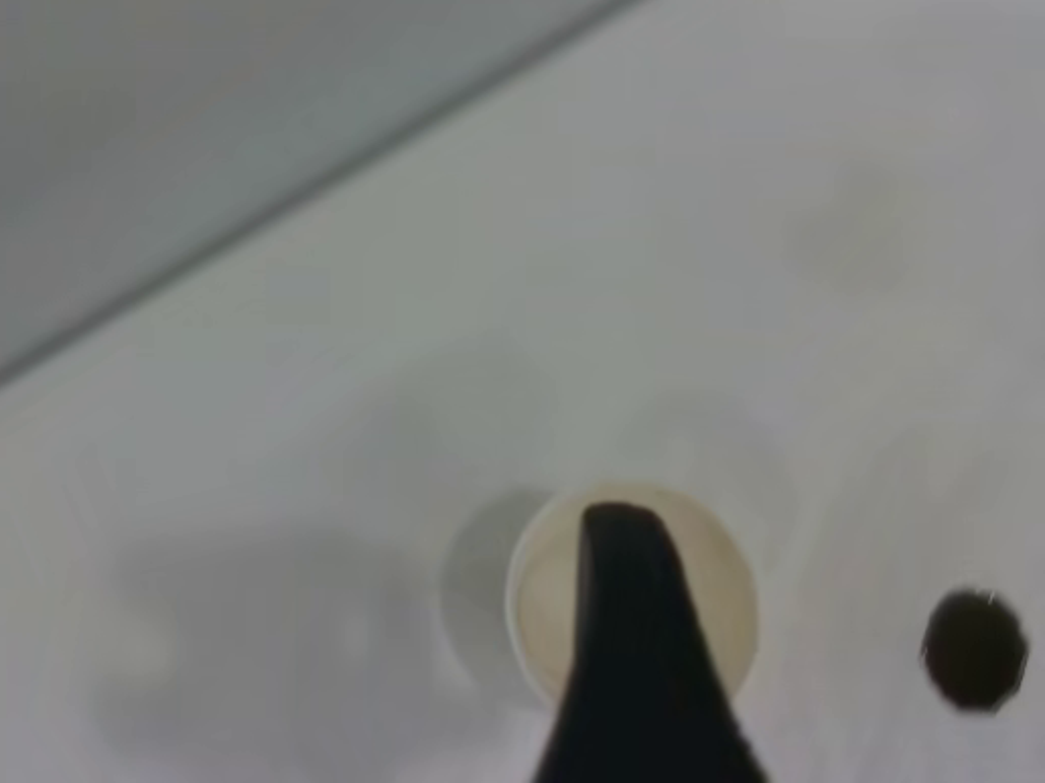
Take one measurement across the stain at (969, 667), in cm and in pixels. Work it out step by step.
True span ≈ 5.1 cm
Edges: (959, 708), (990, 592)
Span in the image = sqrt((990 - 959)^2 + (708 - 592)^2) = 120 px
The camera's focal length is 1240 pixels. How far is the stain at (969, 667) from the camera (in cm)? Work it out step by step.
Depth = focal length * true span / span in the image = 1240 * 5.1 / 120 = 52.7 cm
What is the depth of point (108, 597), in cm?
53.2
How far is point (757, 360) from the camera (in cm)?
56.2
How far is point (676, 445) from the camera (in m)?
0.552
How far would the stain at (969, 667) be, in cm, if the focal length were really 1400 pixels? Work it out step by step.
Depth = focal length * true span / span in the image = 1400 * 5.1 / 120 = 59.5 cm
